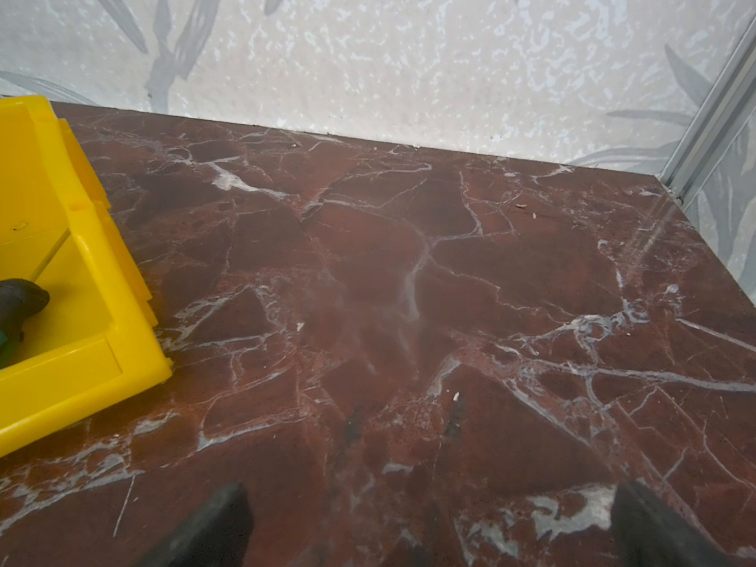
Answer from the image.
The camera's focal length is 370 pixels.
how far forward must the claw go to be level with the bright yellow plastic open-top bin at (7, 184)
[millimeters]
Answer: 162
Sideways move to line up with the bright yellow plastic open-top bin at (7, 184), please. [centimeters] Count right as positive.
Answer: -26.0
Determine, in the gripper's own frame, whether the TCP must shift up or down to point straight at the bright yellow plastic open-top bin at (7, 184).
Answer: up
